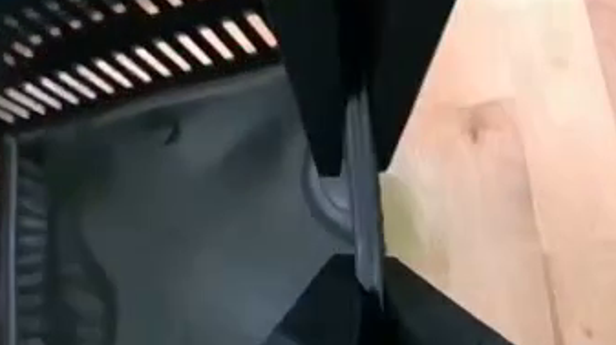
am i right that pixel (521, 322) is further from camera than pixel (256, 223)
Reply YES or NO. YES
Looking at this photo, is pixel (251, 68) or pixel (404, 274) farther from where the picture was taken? pixel (251, 68)
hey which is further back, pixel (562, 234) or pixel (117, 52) Pixel (562, 234) is farther.
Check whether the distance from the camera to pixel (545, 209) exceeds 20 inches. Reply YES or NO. NO
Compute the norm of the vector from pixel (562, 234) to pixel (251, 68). The distance is about 7.1 inches.
